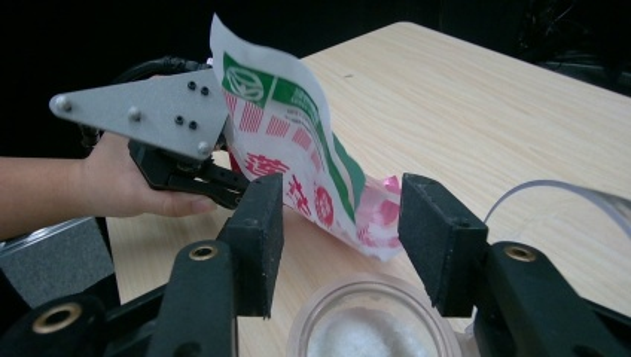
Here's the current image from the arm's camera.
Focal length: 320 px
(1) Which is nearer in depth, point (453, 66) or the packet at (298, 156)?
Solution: packet at (298, 156)
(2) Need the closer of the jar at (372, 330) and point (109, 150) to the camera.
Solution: jar at (372, 330)
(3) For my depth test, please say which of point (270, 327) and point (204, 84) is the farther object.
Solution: point (270, 327)
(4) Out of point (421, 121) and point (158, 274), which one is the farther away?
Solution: point (421, 121)
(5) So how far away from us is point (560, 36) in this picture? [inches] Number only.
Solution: 60.8
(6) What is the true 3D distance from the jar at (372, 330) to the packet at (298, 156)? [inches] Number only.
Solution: 4.0
